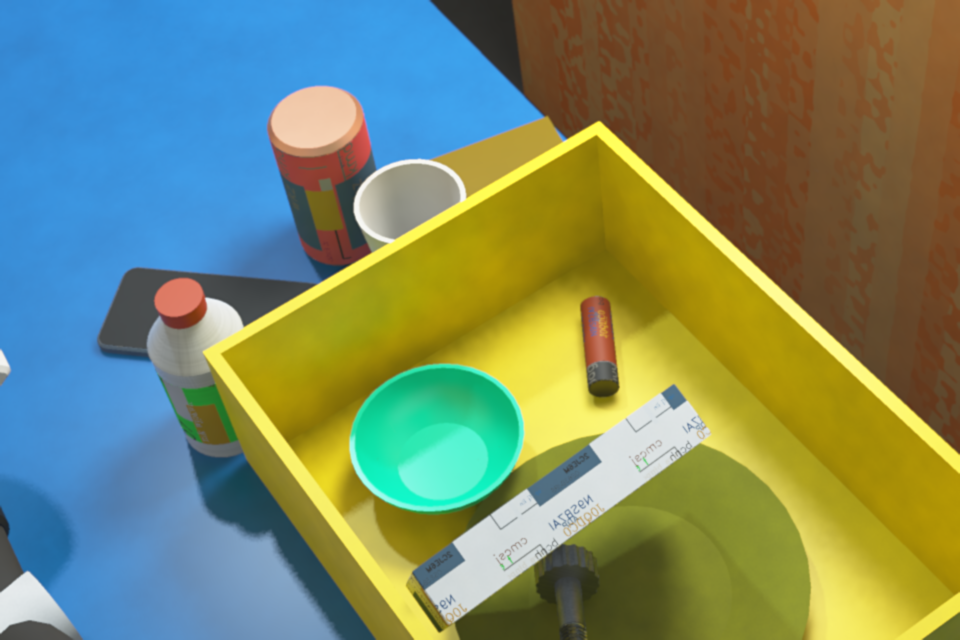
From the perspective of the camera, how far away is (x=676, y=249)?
3.543 feet

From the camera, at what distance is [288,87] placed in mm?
1328

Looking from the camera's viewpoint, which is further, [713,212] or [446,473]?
[713,212]

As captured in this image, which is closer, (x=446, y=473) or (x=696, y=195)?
(x=446, y=473)

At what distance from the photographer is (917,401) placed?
1.633 m

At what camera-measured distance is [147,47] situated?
137.5 cm

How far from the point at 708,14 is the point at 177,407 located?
2.478 ft

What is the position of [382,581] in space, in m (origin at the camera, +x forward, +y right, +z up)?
(0.908, -0.053, -0.142)

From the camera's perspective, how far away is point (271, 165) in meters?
1.277

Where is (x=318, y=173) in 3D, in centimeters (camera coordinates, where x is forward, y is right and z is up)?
(112.6, -10.9, 9.8)

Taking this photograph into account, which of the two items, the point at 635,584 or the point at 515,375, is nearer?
the point at 635,584

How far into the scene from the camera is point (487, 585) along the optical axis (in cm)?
89.4

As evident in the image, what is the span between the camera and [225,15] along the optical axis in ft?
4.557

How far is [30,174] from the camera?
1301mm

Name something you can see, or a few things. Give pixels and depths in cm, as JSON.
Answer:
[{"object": "bowl", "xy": [437, 438], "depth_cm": 109.4}, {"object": "box", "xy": [555, 508], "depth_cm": 90.6}]

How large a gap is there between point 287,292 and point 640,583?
1.118 feet

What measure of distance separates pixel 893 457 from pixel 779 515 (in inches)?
3.35

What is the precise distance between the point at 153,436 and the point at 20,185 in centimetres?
27.8
